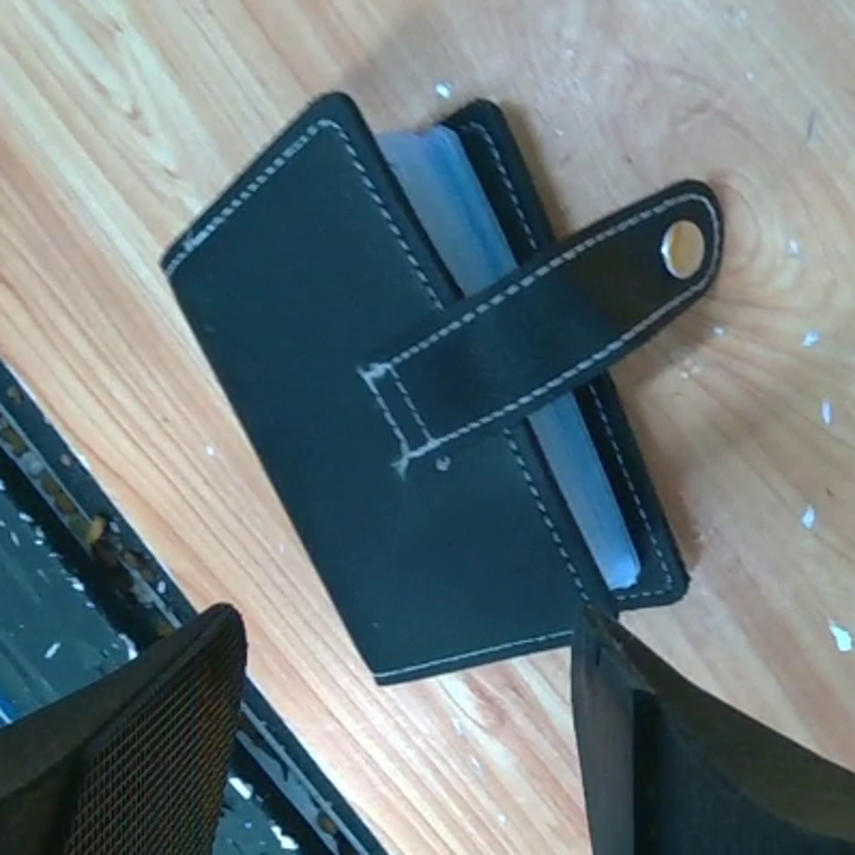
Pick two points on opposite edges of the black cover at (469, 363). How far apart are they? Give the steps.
True span ≈ 10.2 cm
Edge pixels: (267, 468), (721, 233)
Span in the image = sqrt((721 - 267)^2 + (468 - 233)^2) = 511 px
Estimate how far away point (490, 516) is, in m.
0.172
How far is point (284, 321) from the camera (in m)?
0.177
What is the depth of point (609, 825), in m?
0.113
